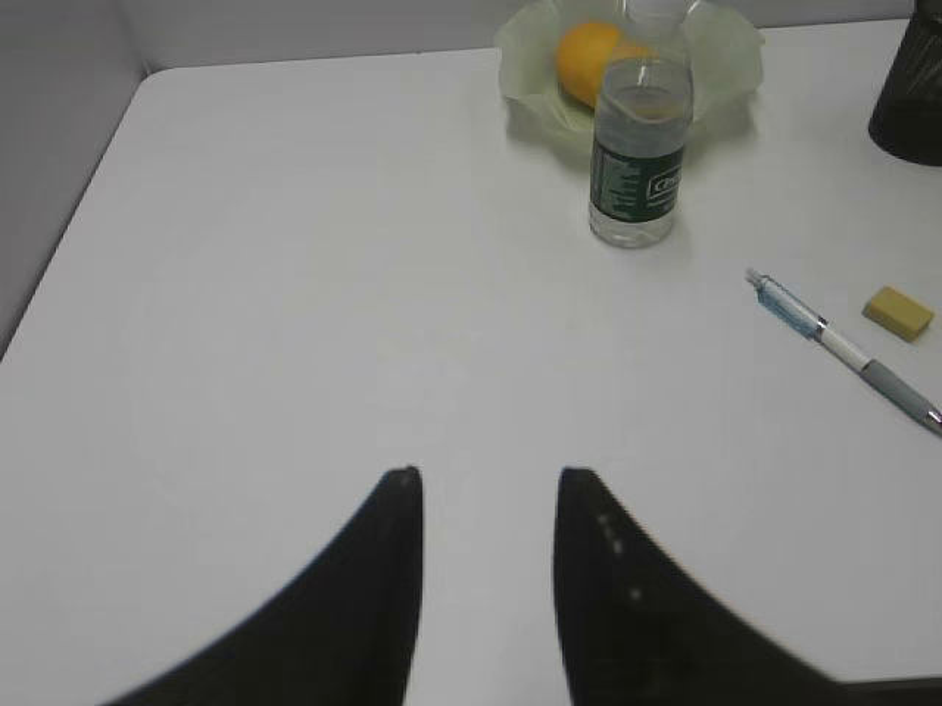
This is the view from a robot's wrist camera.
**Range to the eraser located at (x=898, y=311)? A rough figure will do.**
44 centimeters

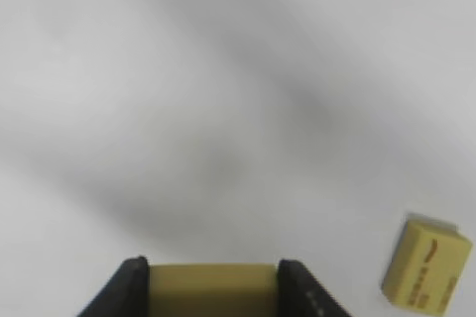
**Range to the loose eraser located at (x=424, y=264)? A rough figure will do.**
18 centimeters

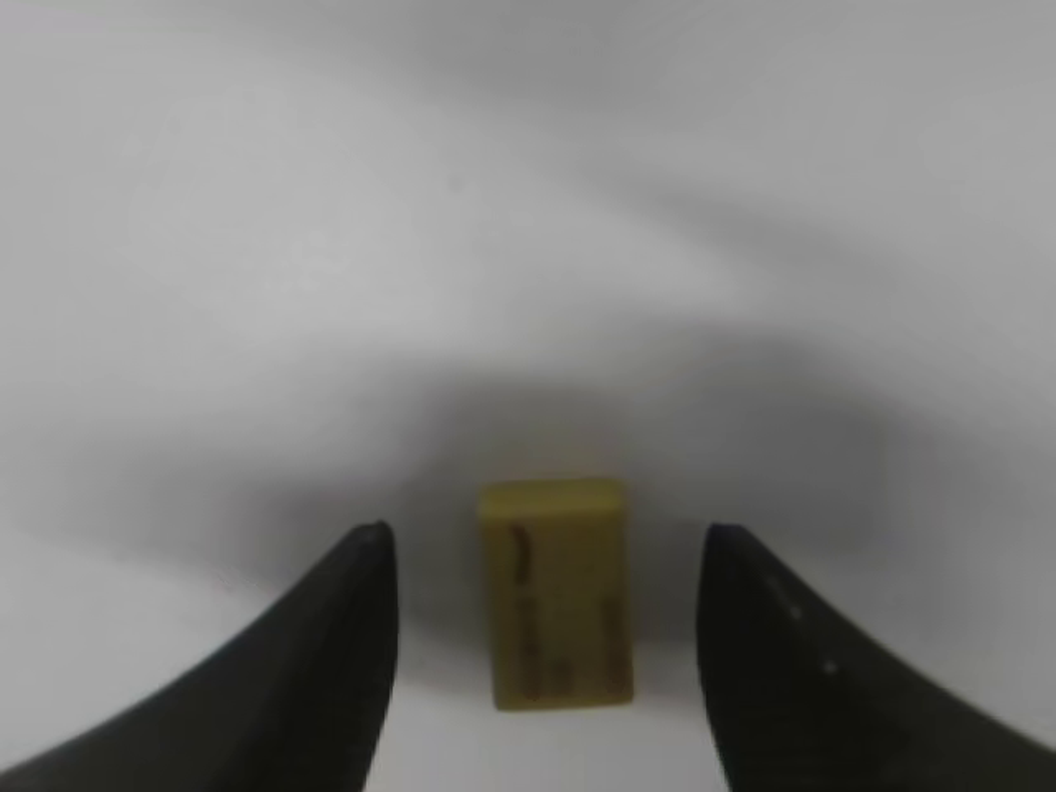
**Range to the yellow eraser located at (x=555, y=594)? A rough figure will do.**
12 centimeters

